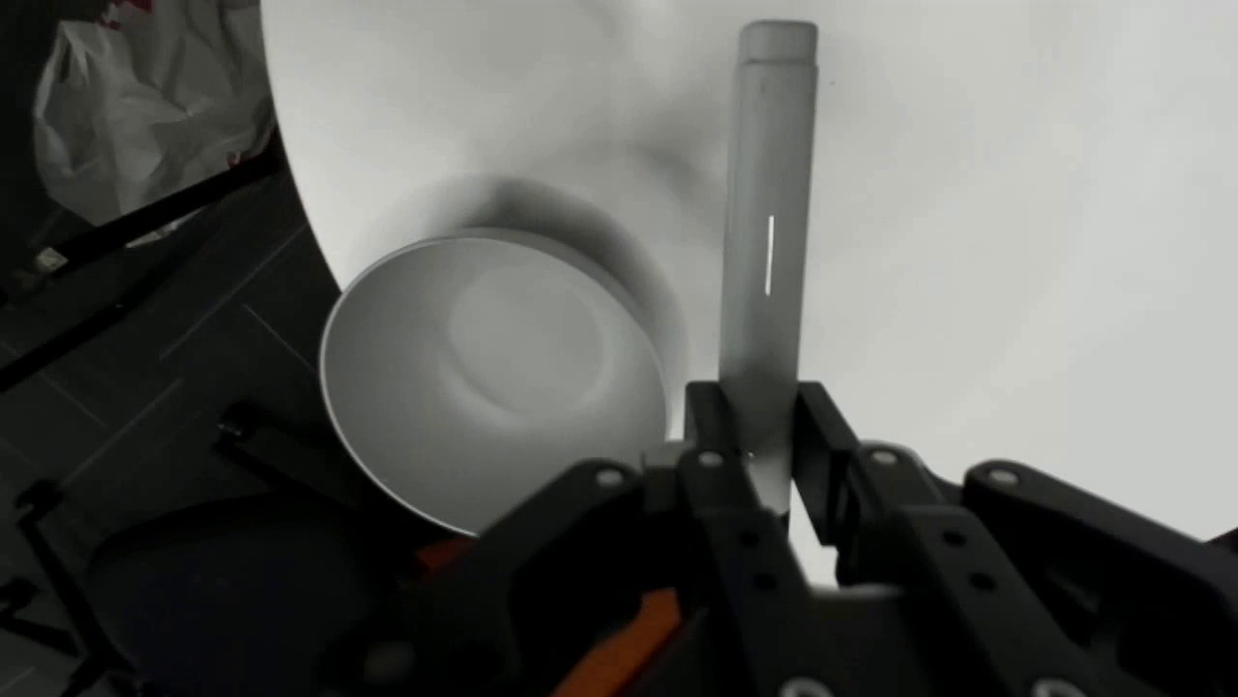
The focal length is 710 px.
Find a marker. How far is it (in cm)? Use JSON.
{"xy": [770, 184], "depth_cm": 15.3}
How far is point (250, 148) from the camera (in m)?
1.094
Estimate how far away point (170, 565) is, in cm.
100.6
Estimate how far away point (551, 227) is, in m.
0.365
